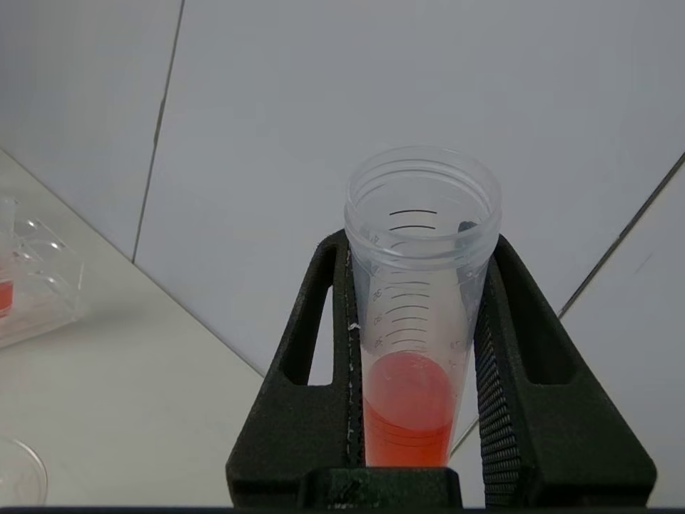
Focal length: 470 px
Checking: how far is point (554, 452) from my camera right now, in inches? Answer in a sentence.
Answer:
The range from the camera to point (554, 452) is 2.6 in.
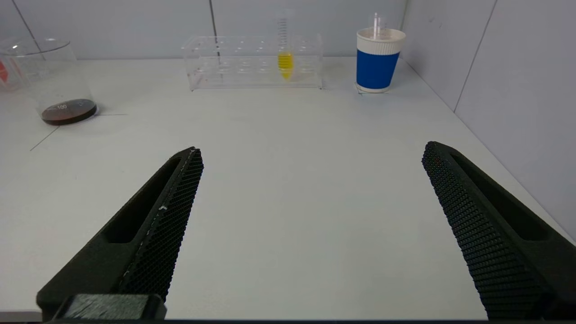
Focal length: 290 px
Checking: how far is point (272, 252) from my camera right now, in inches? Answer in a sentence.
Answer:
The range from the camera to point (272, 252) is 9.9 in.
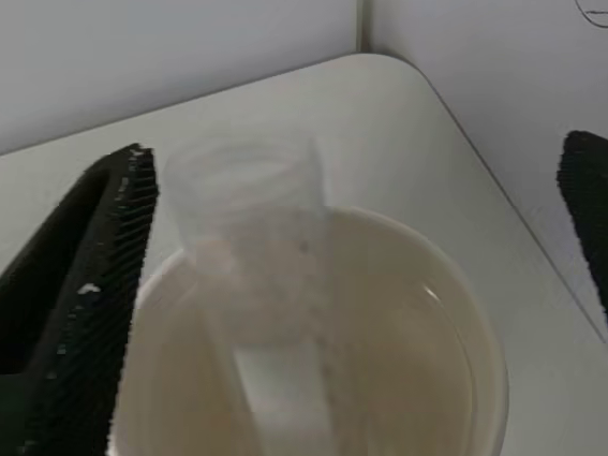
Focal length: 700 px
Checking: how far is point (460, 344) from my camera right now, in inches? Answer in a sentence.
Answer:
The range from the camera to point (460, 344) is 5.6 in.
